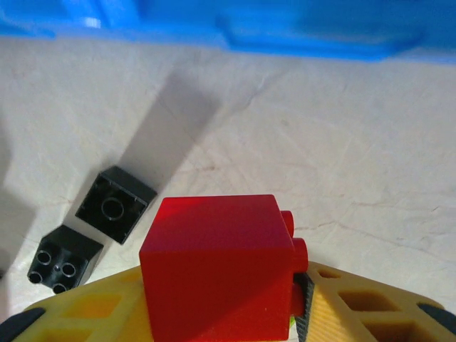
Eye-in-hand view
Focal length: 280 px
If the red brick located at (217, 263) is pushed straight away from the black brick located at (114, 203), which way does the red brick located at (217, 263) slide in the image, right or left? Answer in JSON.
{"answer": "right"}
An arrow drawn on the photo from the black brick located at (114, 203) to the red brick located at (217, 263) points which way horizontally, right or left? Answer in JSON.
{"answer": "right"}
With only the camera's flash as light, would the red brick located at (217, 263) receive less flash light than the black brick located at (114, 203)? Answer in JSON.
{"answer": "no"}
